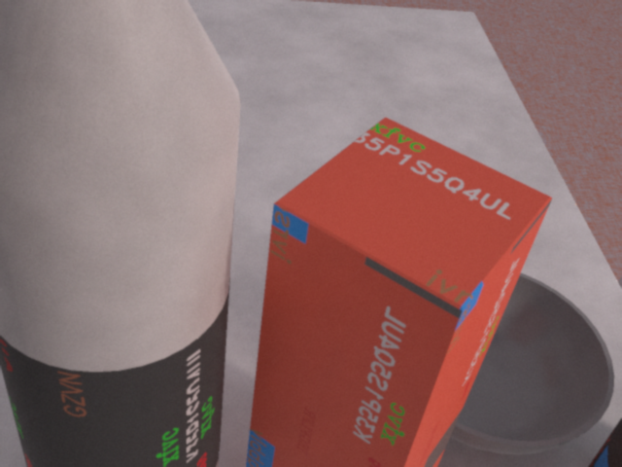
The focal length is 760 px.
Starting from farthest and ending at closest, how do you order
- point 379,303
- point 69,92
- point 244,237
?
1. point 244,237
2. point 379,303
3. point 69,92

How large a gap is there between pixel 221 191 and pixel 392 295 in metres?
0.062

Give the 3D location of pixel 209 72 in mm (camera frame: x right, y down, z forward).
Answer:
(-29, -46, 216)

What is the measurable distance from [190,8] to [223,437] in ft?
0.865

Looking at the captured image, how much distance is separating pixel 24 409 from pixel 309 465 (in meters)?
0.118

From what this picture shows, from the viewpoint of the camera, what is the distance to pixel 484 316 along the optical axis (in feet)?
0.876

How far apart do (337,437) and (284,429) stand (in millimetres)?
31

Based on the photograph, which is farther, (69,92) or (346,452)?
(346,452)

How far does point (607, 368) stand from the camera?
1.385ft

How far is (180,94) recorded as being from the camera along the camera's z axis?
0.205m

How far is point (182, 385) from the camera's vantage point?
0.274m

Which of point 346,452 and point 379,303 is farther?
point 346,452

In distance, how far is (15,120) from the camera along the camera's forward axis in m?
0.193

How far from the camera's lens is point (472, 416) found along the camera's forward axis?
436 mm

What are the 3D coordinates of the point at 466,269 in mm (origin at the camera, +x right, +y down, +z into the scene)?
(48, 11, 234)

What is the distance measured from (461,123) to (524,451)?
13.90 inches

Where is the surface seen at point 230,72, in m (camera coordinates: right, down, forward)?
(-0.073, -0.146, 0.688)

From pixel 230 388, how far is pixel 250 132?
254 mm

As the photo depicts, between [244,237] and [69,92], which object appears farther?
[244,237]

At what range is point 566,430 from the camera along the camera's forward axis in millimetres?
413

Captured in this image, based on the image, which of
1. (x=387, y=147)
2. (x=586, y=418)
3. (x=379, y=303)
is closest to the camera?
(x=379, y=303)

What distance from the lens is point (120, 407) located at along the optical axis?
26.4 centimetres

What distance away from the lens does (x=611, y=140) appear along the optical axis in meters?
1.952
